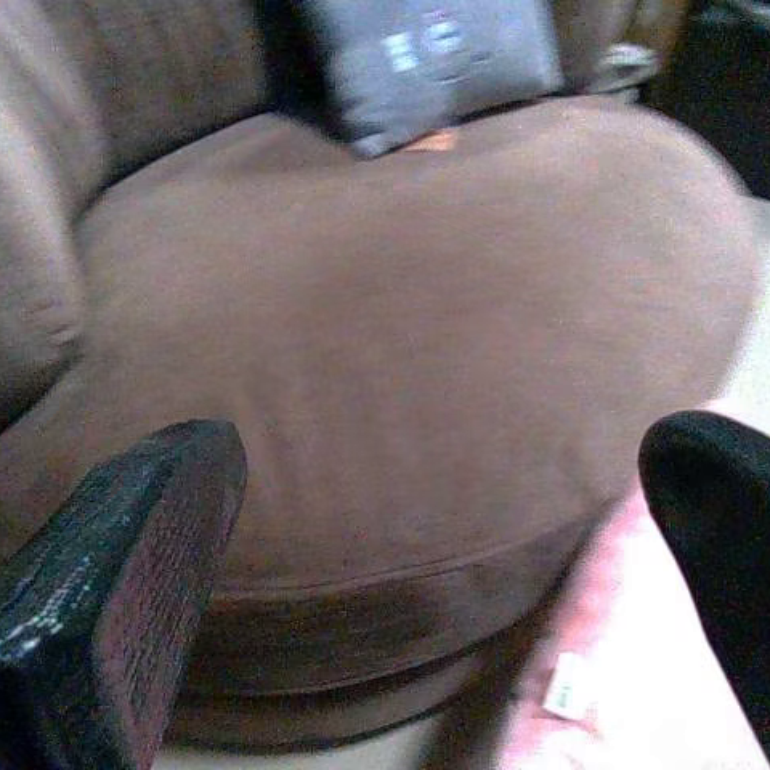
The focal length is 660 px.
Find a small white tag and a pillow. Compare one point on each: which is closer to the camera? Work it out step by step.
Small white tag: pixel (570, 693), depth ≈ 35.7 cm
Pillow: pixel (413, 64), depth ≈ 59.4 cm
Depths: 35.7 < 59.4
Closer to the camera: small white tag
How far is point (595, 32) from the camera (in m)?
0.795
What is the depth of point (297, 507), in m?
0.364
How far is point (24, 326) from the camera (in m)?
0.351
